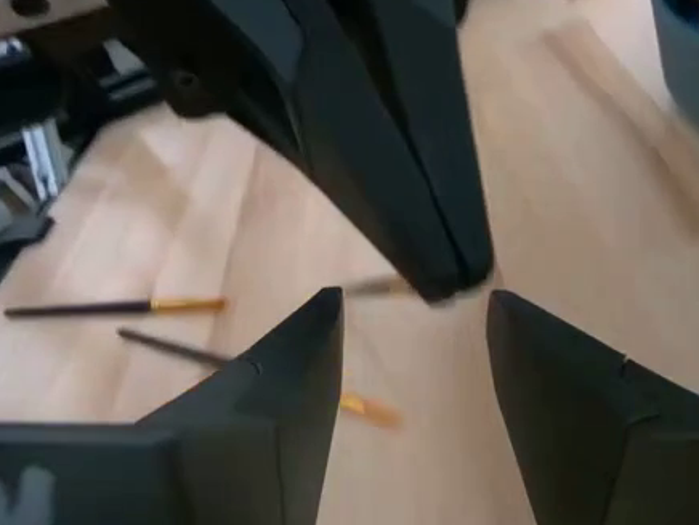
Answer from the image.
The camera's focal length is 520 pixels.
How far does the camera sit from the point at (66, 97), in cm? 12.5 centimeters
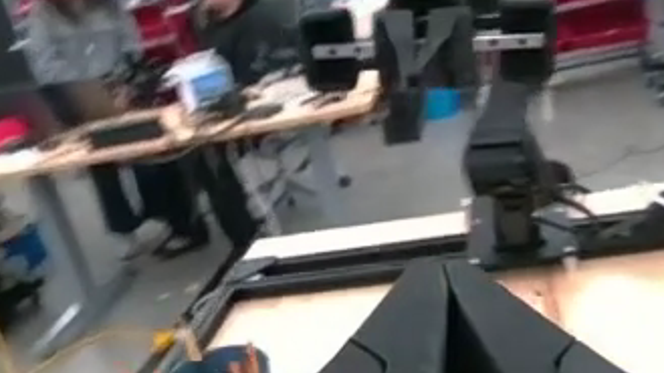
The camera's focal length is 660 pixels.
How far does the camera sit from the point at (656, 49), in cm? 377.2 centimeters
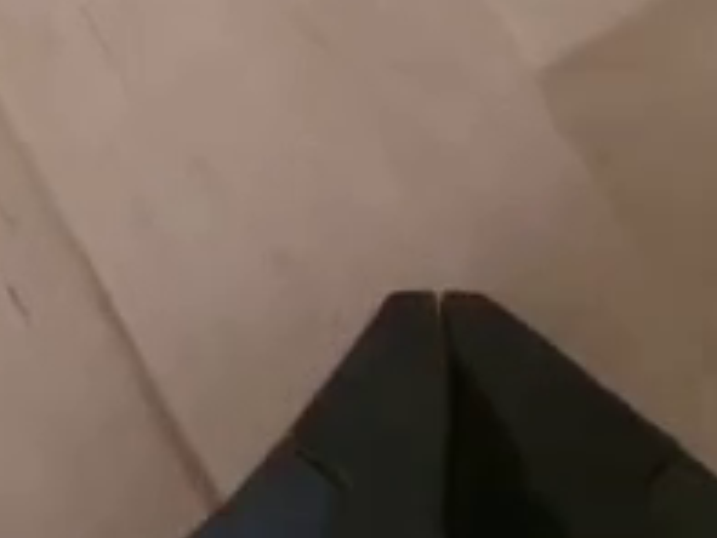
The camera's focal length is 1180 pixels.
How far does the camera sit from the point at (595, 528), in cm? 6.5 centimeters
